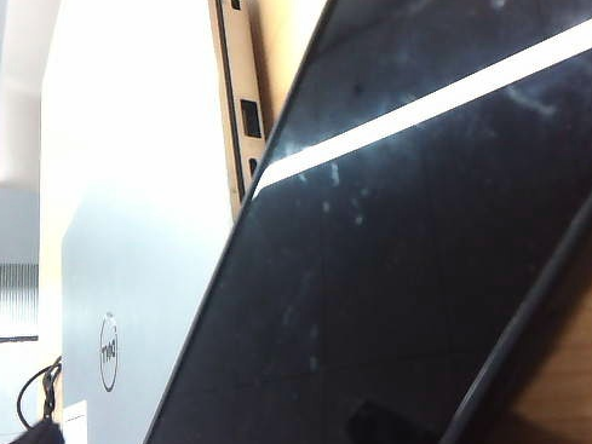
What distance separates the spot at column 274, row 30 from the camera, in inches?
6.6 in

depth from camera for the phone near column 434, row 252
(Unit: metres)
0.081 m

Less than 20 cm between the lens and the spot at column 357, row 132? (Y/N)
Y

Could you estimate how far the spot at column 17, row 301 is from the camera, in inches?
128.3 in

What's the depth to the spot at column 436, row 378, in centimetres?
7.8 cm

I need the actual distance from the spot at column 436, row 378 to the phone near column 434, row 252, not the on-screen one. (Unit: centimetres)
1.8 cm

